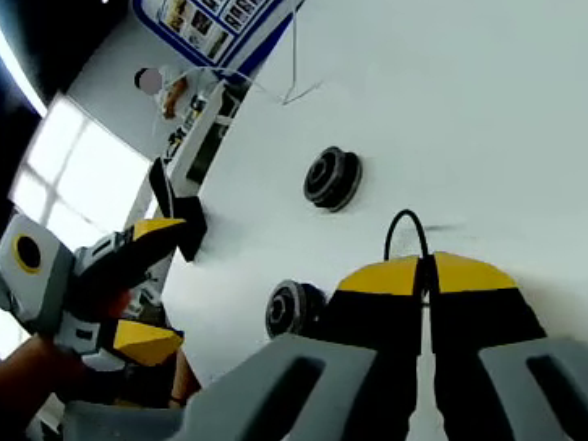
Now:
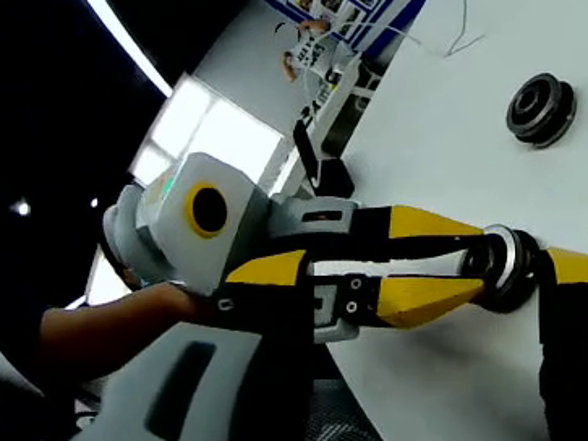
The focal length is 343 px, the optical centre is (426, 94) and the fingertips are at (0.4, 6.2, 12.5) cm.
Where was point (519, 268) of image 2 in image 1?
[305, 314]
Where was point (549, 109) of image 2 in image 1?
[334, 180]
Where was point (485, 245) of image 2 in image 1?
[279, 296]
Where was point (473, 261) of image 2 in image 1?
[273, 310]
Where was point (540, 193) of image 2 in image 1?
[322, 252]
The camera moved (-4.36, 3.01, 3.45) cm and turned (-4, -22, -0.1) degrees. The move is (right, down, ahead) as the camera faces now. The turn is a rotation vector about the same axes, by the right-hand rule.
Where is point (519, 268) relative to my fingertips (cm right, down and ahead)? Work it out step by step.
Match in image 1: (305, 314)
Lens distortion: too large to triangulate
Depth by eye ~ 12.9 cm
Right of the camera ~ 4.0 cm
Down from the camera ~ 7.4 cm
Offset = (right, down, depth) - fingertips = (4.0, 7.4, 12.9) - (0.4, 6.2, 12.5) = (3.6, 1.2, 0.4) cm
Would closing now pinch that exact spot? maybe
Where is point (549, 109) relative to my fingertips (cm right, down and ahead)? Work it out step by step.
Match in image 1: (334, 180)
Lens distortion: too large to triangulate
Depth by eye ~ 17.4 cm
Right of the camera ~ 6.6 cm
Down from the camera ~ 0.8 cm
Offset = (right, down, depth) - fingertips = (6.6, 0.8, 17.4) - (0.4, 6.2, 12.5) = (6.2, -5.4, 4.9) cm
Would closing now pinch that exact spot? no
